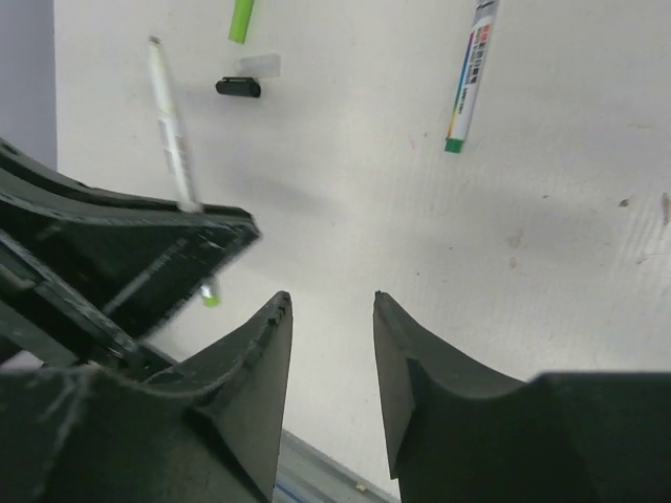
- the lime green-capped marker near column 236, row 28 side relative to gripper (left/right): left
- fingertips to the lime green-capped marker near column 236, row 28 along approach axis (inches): 9.8
